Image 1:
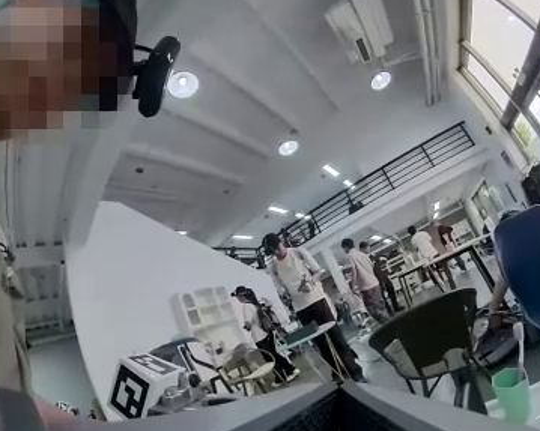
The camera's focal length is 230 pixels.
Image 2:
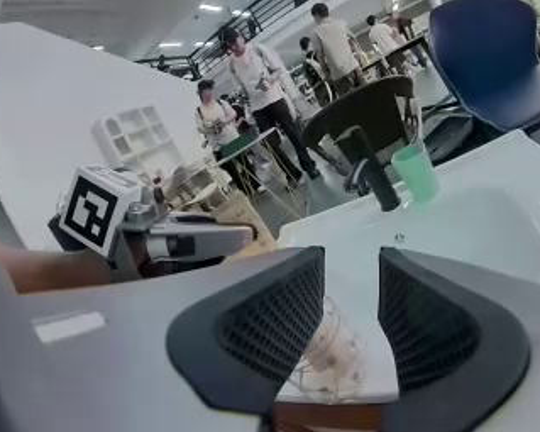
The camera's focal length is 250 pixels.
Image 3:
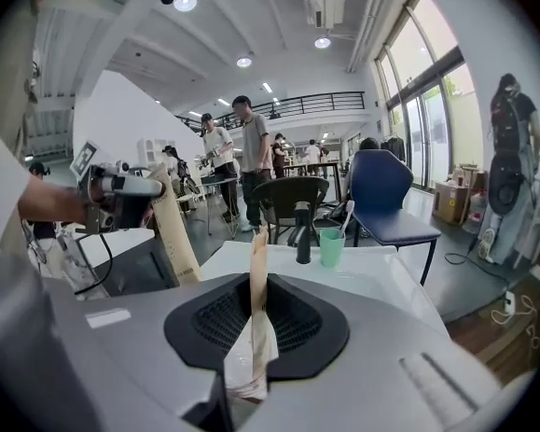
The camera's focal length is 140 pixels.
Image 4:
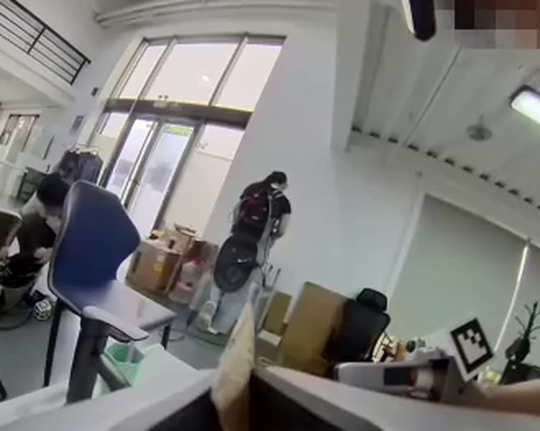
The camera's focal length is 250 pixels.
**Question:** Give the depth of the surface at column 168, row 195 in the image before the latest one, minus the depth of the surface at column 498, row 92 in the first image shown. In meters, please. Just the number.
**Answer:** -2.75

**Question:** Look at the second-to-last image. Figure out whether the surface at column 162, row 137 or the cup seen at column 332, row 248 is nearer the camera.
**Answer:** cup seen at column 332, row 248

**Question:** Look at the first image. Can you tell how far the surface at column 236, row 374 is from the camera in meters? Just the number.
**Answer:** 2.31

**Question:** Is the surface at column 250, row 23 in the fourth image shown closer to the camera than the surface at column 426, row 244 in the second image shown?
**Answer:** No.

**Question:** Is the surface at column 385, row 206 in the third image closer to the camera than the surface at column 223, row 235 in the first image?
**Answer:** Yes.

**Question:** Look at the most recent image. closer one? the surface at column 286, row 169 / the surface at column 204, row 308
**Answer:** surface at column 204, row 308

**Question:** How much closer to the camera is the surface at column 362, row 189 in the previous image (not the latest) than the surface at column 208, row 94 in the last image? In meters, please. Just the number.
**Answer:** 3.15

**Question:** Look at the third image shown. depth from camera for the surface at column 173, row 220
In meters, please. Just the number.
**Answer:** 0.19

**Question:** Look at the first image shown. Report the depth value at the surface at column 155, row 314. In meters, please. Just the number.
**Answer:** 2.93

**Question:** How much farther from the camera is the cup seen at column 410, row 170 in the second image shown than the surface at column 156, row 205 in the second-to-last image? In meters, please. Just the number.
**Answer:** 0.21

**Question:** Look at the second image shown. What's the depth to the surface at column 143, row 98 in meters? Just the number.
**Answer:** 3.80

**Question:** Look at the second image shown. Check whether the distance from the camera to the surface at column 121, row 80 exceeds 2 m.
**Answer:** Yes.

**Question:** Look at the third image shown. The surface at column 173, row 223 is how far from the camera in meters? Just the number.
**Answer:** 0.19

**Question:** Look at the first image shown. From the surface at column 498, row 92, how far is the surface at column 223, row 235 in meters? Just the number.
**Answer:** 7.98

